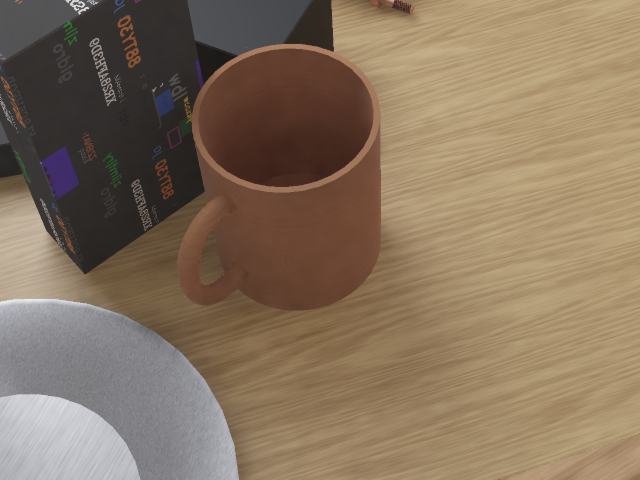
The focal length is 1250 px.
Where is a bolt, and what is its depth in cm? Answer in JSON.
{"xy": [395, 5], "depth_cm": 74.1}
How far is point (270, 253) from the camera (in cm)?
59.5
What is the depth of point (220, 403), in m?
0.61
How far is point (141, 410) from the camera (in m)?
0.60
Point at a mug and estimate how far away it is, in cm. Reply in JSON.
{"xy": [286, 143], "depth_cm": 65.8}
